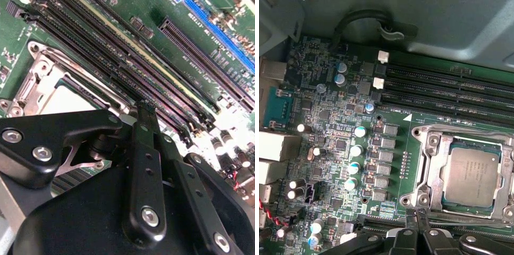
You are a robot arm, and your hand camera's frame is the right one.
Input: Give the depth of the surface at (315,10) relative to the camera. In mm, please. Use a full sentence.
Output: The z-distance from the camera to the surface at (315,10) is 137 mm.
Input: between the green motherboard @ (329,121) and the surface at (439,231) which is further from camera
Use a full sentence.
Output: Between the green motherboard @ (329,121) and the surface at (439,231), the more distant from the lens is the green motherboard @ (329,121).
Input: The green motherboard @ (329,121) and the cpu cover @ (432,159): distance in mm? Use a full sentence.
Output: Taking depth into account, the green motherboard @ (329,121) and the cpu cover @ (432,159) are 86 mm apart.
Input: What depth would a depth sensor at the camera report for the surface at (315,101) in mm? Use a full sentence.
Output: In this image, the depth of the surface at (315,101) is roughly 172 mm.
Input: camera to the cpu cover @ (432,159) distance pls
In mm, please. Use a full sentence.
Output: The cpu cover @ (432,159) is at a depth of 162 mm.
